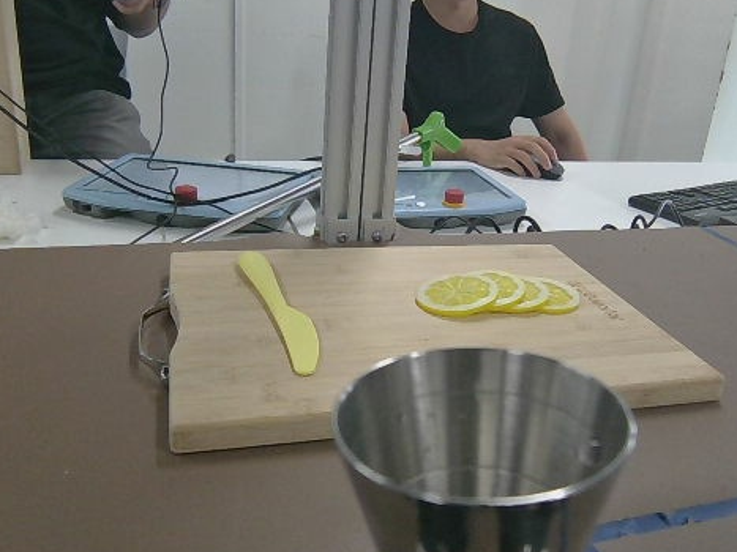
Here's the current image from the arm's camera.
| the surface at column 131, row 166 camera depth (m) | 1.119 |
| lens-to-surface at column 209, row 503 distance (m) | 0.342 |
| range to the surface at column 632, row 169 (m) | 1.472 |
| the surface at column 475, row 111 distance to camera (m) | 1.713 |
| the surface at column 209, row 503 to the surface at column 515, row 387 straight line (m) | 0.231 |
